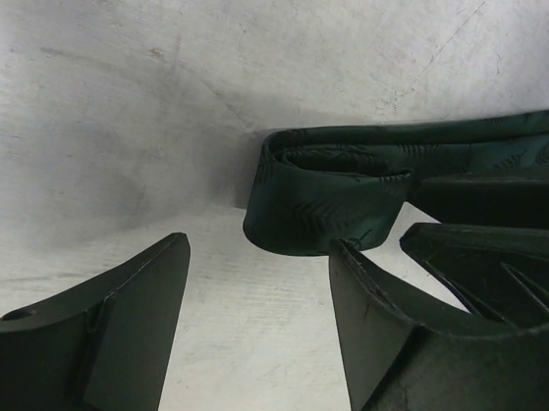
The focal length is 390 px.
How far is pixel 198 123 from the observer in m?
0.146

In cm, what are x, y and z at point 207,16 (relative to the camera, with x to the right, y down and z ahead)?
(-2.2, -6.3, 12.7)

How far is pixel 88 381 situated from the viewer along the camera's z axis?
71mm

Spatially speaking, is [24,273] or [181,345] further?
[181,345]

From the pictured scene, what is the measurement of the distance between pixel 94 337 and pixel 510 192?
167 millimetres

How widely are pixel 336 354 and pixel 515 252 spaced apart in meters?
0.176

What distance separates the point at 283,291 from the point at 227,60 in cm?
13.2

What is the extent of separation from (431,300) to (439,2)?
13.5 centimetres

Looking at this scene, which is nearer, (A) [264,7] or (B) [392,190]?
(A) [264,7]

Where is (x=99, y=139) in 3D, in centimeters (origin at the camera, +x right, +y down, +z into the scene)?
(-6.1, -2.3, 13.4)

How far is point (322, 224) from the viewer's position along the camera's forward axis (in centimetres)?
15.0

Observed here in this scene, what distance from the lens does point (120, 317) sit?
0.086 m

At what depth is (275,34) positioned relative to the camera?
0.459 feet

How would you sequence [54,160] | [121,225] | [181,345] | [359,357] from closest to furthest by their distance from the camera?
[359,357] → [54,160] → [121,225] → [181,345]

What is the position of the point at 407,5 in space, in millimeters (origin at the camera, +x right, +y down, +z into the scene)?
(54, -82, 156)

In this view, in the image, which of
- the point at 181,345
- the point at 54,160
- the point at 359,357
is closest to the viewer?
the point at 359,357

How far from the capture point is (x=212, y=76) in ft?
0.454

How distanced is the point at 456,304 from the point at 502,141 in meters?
0.155

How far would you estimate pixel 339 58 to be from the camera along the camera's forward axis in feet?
0.510

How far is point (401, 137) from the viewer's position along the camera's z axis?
0.612ft

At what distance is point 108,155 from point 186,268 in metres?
0.051

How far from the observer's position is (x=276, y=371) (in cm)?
26.1
